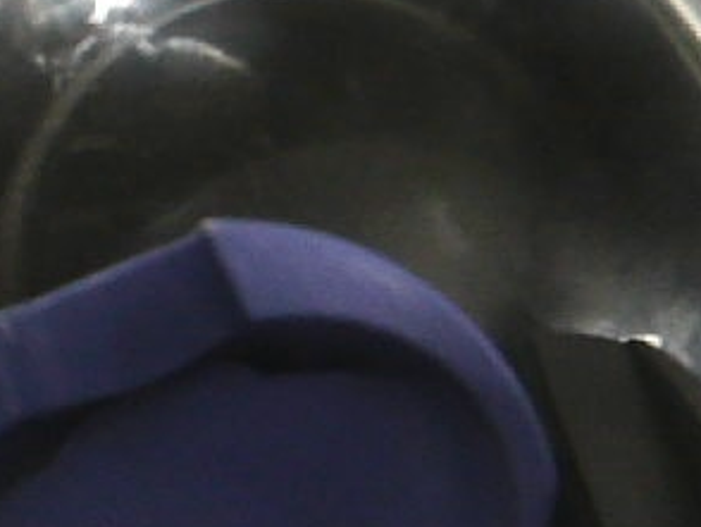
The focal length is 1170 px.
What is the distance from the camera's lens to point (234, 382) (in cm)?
9.3

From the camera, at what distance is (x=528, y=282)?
28.8 cm

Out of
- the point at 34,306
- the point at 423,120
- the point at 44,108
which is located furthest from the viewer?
the point at 423,120

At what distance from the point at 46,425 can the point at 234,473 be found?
0.015 meters

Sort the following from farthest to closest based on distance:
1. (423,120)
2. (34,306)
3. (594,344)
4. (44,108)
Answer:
(423,120) → (44,108) → (594,344) → (34,306)

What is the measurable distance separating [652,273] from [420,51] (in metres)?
0.073

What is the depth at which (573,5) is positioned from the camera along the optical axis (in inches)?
10.64

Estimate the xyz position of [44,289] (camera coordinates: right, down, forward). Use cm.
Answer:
(-7.2, 0.7, 27.1)

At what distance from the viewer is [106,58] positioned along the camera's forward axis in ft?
0.858

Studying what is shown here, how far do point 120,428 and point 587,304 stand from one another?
206 mm

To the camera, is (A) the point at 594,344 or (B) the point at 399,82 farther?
(B) the point at 399,82

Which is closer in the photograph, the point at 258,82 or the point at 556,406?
the point at 556,406

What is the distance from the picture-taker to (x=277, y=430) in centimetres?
9.5

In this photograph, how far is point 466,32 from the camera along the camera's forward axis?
27.4 centimetres

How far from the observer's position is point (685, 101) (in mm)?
275

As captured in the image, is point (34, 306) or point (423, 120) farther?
point (423, 120)

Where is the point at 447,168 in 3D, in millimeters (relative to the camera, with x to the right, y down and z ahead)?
(23, -23, 286)

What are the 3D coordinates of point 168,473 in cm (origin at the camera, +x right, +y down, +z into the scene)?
(-1.4, 1.6, 9.3)

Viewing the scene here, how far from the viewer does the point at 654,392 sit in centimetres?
10.5

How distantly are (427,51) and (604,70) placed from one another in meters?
0.040

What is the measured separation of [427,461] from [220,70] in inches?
7.46

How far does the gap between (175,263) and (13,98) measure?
0.622 ft

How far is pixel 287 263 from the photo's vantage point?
0.093 m
